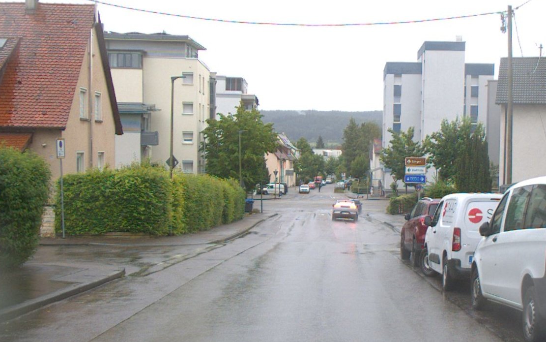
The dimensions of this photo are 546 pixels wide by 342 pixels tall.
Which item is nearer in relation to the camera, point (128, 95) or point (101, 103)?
point (101, 103)

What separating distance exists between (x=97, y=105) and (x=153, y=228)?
30.9 feet

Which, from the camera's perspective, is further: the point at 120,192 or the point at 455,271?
the point at 120,192

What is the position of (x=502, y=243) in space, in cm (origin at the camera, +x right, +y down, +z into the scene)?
(312, 94, 1056)

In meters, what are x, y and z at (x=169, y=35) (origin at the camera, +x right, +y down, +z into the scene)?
(-9.86, -12.36, 78.07)

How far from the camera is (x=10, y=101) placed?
107ft

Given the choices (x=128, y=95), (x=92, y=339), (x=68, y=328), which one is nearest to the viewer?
(x=92, y=339)

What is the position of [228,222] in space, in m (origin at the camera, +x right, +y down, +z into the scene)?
(-2.64, 2.97, 48.12)

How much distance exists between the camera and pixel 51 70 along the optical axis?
3358cm

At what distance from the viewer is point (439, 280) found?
53.2 ft

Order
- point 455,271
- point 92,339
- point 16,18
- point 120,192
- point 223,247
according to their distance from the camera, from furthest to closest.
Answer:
point 16,18 > point 120,192 > point 223,247 > point 455,271 > point 92,339

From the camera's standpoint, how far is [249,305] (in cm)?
1182

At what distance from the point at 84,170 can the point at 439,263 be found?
22.6 metres

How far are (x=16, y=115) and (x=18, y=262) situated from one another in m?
17.4

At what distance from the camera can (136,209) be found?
29.6 meters

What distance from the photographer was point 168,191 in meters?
31.6

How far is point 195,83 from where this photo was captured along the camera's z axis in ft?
256

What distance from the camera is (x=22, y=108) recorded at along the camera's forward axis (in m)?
32.3

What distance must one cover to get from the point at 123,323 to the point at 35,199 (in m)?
6.15

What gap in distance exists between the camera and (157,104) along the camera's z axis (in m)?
78.3

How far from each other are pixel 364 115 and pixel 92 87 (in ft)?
68.6

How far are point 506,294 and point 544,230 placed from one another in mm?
1735

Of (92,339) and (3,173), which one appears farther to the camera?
(3,173)
